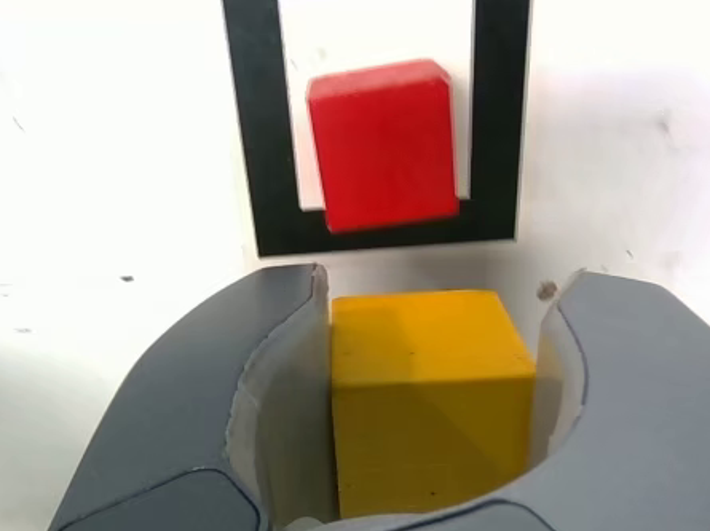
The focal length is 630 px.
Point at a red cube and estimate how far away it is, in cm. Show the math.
Position in the image: (383, 118)
Endpoints: (375, 68), (398, 224)
Apparent span = sqrt((398 - 375)^2 + (224 - 68)^2) = 158 px
Physical span: about 4.8 cm
Distance = focal length * physical span / apparent span = 630 * 4.8 / 158 = 19.1 cm
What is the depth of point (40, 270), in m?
0.242
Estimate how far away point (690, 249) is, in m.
0.234
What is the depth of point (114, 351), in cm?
26.0
